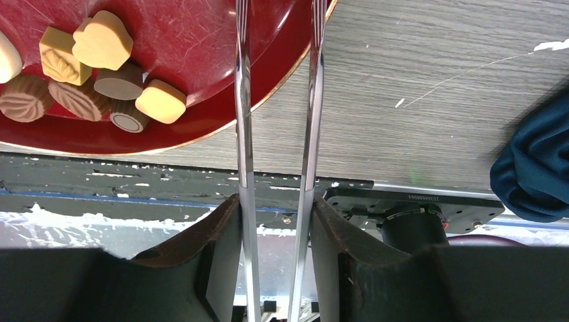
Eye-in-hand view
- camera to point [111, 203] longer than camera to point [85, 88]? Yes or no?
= yes
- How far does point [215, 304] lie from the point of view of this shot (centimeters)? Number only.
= 8.0
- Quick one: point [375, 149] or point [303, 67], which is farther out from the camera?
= point [375, 149]
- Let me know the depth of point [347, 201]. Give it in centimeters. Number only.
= 29.7
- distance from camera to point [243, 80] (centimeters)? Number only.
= 11.0
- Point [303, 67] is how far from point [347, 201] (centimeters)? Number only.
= 16.3
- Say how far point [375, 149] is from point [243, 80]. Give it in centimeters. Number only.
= 16.4
